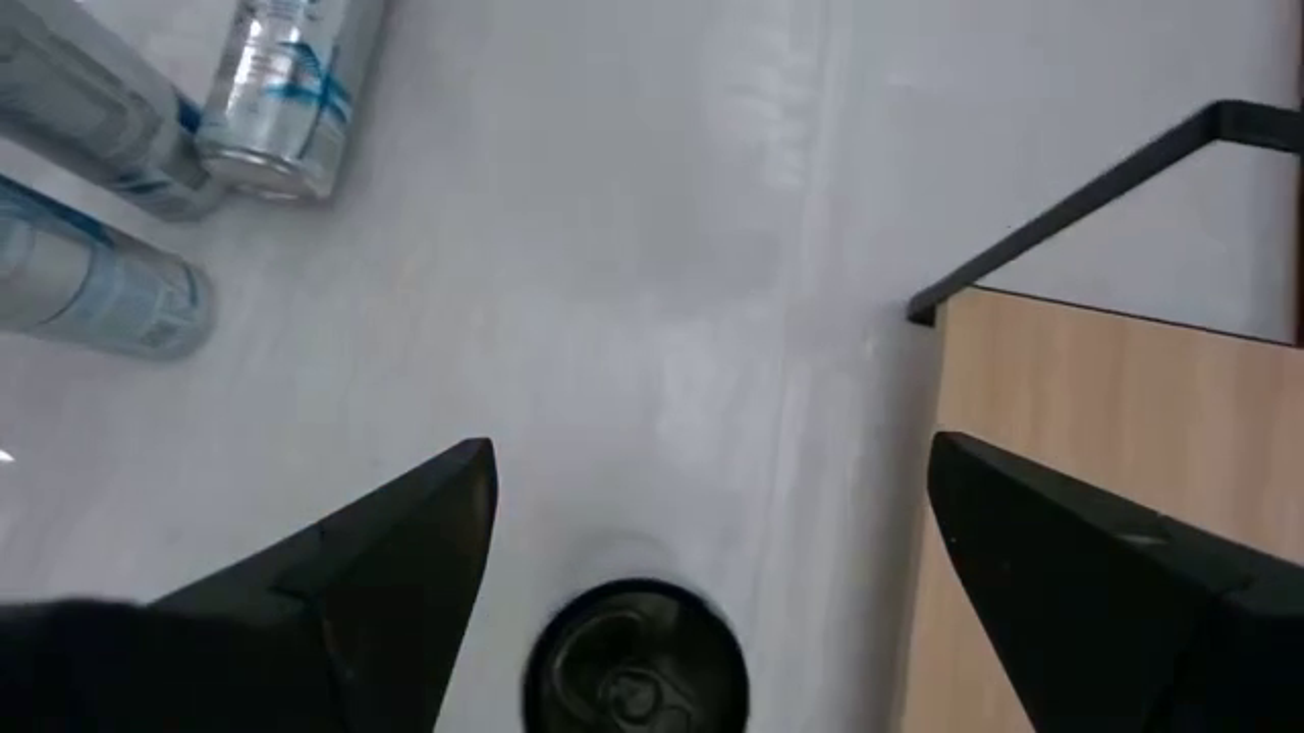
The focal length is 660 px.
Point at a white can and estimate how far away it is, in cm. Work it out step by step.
Location: (96, 292)
Edges: (65, 340), (115, 231)
Span in the image = √((115 − 65)² + (340 − 231)²) = 120 px
Physical span ≈ 4.7 cm
Depth = focal length × physical span ÷ span in the image = 660 × 4.7 ÷ 120 = 25.9 cm
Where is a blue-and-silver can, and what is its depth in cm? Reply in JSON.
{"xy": [292, 70], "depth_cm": 29.2}
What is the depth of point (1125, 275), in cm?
34.4
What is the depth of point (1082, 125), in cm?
35.9
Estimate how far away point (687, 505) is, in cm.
31.8
